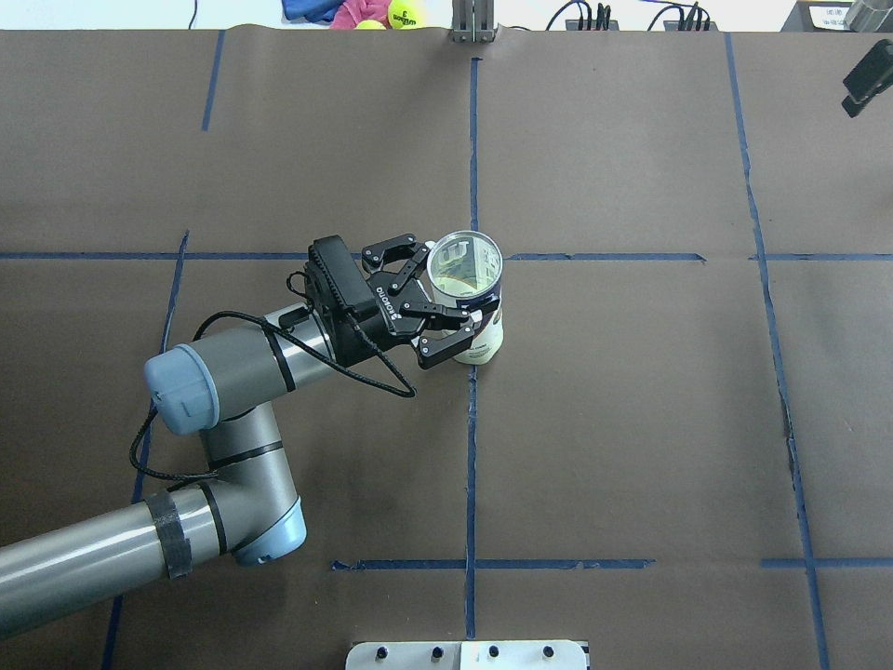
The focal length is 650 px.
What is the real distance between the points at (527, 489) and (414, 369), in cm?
21.0
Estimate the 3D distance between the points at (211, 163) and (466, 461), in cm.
56.9
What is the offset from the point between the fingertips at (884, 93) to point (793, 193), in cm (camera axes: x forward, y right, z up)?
20.7, -0.5, -6.6
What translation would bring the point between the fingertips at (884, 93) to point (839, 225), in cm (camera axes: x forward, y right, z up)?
19.5, 5.5, -11.5
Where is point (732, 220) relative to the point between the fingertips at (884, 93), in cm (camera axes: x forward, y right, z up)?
19.5, -9.7, -10.7
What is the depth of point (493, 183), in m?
0.940
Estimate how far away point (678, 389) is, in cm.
83.1
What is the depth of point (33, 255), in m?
0.892
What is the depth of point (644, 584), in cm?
75.1
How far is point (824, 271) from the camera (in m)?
0.895
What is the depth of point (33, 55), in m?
1.021
